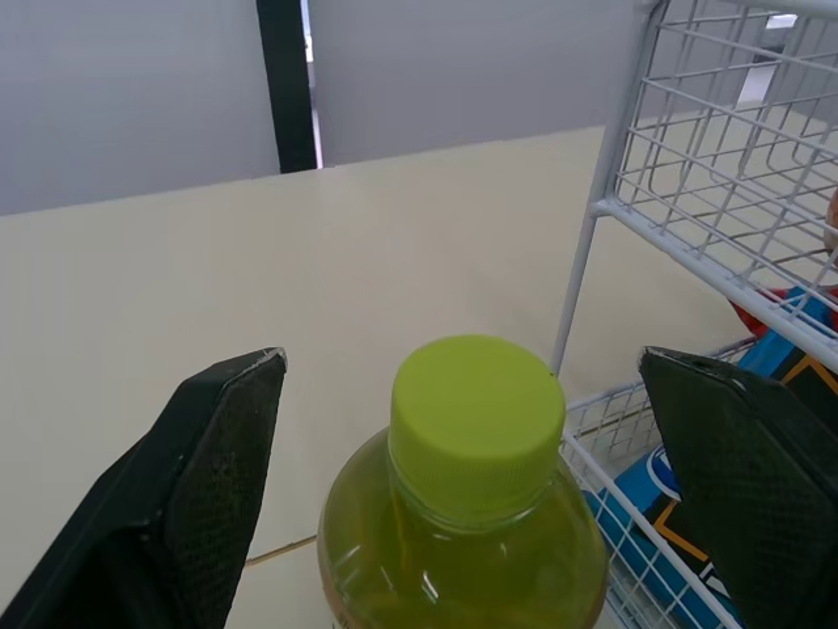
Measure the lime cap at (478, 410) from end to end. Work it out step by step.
Physical size ≈ 3.1 cm
Endpoints: (469, 525), (484, 335)
Apparent size = √((484 - 469)² + (525 - 335)²) = 191 px
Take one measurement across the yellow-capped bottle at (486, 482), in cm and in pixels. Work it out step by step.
Physical size ≈ 5.0 cm
Endpoints: (334, 482), (574, 482)
Apparent size = 574 - 334 = 240 px
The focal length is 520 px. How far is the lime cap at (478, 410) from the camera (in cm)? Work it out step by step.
Distance = focal length × physical size / apparent size = 520 × 3.1 / 191 = 8.4 cm
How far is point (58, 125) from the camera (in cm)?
53.9
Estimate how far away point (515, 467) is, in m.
0.073
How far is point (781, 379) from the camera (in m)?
0.172
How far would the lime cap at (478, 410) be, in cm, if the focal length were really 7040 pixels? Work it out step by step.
Distance = focal length × physical size / apparent size = 7040 × 3.1 / 191 = 114.3 cm
